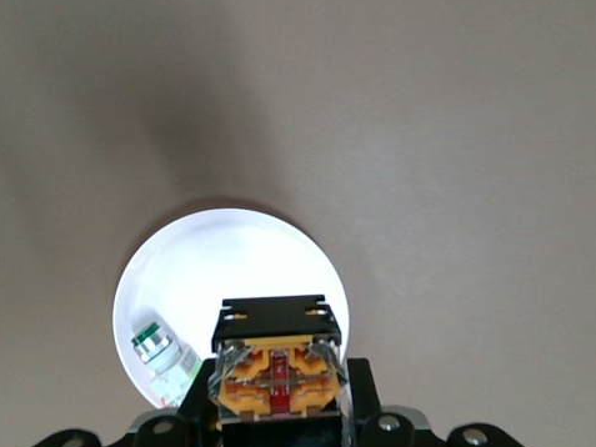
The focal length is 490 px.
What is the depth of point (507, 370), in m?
0.407
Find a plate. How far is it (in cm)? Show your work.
Pixel: (213, 255)
Edge pixels: (114, 326), (334, 268)
Apparent span = √((334 - 114)² + (326 - 268)²) = 228 px
Real span ≈ 17.7 cm
Distance from the camera = focal length × real span / apparent span = 490 × 17.7 / 228 = 38.0 cm
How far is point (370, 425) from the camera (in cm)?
11.5
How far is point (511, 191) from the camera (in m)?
0.388
